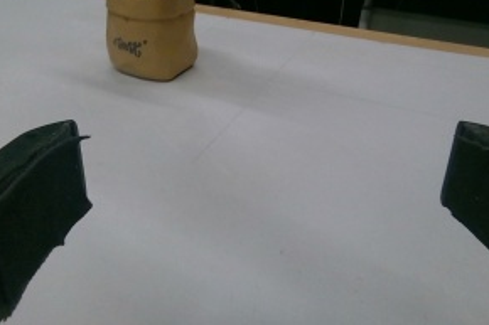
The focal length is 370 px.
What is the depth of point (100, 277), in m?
0.168
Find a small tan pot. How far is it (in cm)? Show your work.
Position in the image: (152, 44)
Edges: (107, 28), (193, 28)
Apparent size = 193 − 107 = 86 px
Physical size ≈ 7.6 cm
Distance = focal length × physical size ÷ apparent size = 370 × 7.6 ÷ 86 = 32.7 cm
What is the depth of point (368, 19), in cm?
162.6
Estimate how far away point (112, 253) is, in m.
0.179
